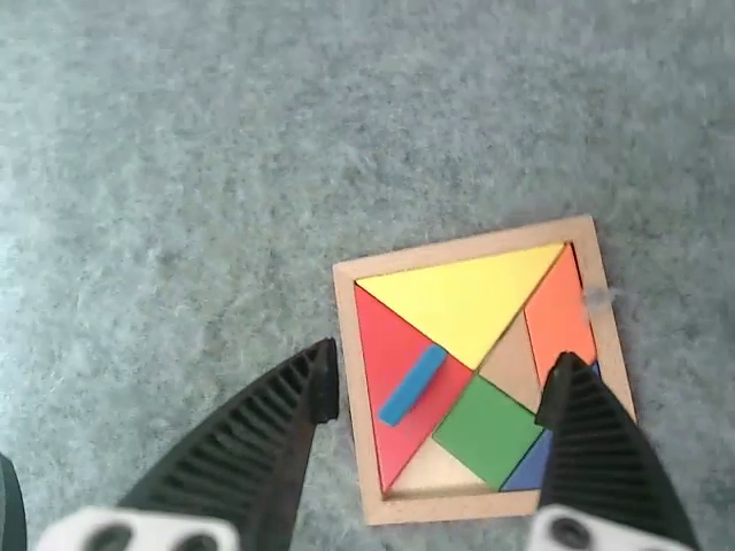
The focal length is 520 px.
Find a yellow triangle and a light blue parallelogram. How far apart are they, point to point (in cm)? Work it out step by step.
Yellow triangle: at (465, 299), depth ~ 24.1 cm
Light blue parallelogram: at (411, 385), depth ~ 24.1 cm
Gap across the image ~ 4.7 cm
Depth gap = 24.1 - 24.1 = 0.0 cm
Total distance = sqrt(gap across the image**2 + depth gap**2) = sqrt(4.7**2 + 0.0**2) = 4.7 cm
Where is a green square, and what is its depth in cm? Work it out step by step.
Position in the image: (487, 432)
Edge pixels: (453, 409), (521, 459)
Size in the image = sqrt((521 - 453)**2 + (459 - 409)**2) = 84 px
Real size ~ 3.6 cm
Depth = focal length * real size / size in the image = 520 * 3.6 / 84 = 22.3 cm
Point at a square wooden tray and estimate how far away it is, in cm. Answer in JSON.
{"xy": [351, 377], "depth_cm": 25.4}
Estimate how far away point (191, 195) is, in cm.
29.3
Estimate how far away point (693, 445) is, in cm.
21.4
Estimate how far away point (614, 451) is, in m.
0.093
